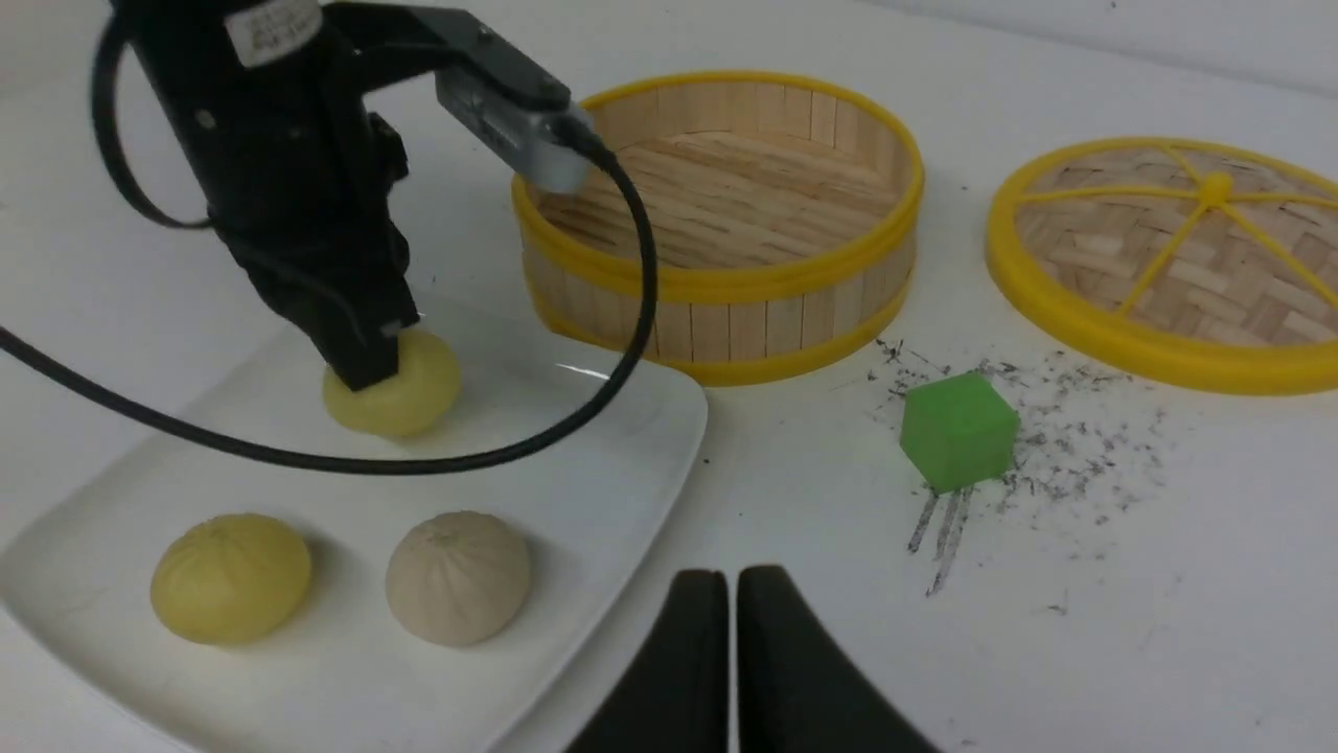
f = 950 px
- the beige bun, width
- around 5.5 cm
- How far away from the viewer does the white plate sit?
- around 43.6 cm
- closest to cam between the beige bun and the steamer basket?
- the beige bun
